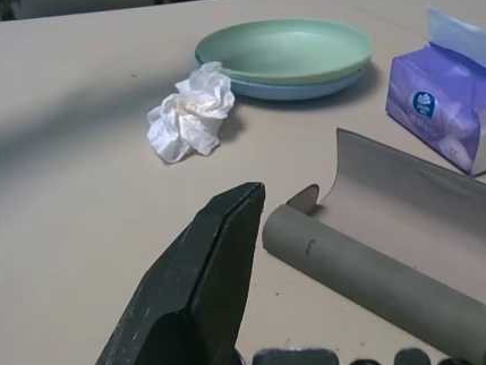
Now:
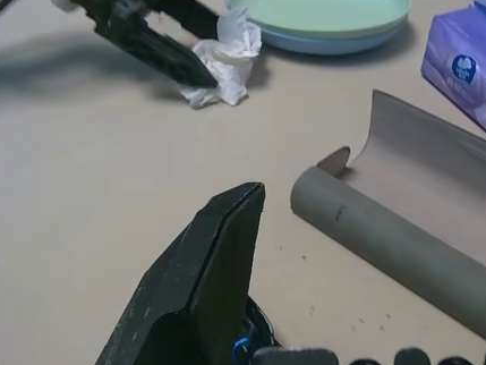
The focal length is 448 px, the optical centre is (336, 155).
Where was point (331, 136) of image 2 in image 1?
[300, 176]
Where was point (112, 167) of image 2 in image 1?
[85, 219]
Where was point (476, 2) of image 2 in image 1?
[431, 43]
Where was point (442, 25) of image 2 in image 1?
[401, 65]
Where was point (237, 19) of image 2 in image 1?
[210, 73]
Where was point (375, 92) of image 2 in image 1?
[339, 130]
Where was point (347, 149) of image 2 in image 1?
[315, 186]
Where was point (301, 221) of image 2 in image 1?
[273, 258]
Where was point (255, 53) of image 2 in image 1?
[226, 103]
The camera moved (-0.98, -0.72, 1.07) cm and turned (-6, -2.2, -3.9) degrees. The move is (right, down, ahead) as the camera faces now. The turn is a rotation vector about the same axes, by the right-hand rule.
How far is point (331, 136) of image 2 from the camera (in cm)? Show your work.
Same point in image 1: (300, 176)
Lens distortion: small
Without the rotation = (300, 176) rotated by (6, 2.2, 3.9) degrees = (318, 127)
Parallax in x = 318 - 331 = -13 px
Pixels from centre = 318 - 336 = -18 px
Depth = (focal length * move right - pixels from centre * move ahead) / parallax = (448 * (-0.98) - (-18) * 1.07) / (-13) = (-439.04 - (-19.26)) / (-13) = -419.78 / (-13) = 32.3 cm
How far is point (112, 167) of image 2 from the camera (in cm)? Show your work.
Same point in image 1: (85, 219)
Lens distortion: small
Without the rotation = (85, 219) rotated by (6, 2.2, 3.9) degrees = (107, 155)
Parallax in y = 155 - 167 = -12 px
Pixels from centre = 155 - 155 = 0 px
Depth = (focal length * move down - pixels from centre * move ahead) / parallax = (448 * (-0.72) - 0 * 1.07) / (-12) = (-322.56 - 0) / (-12) = -322.56 / (-12) = 26.9 cm
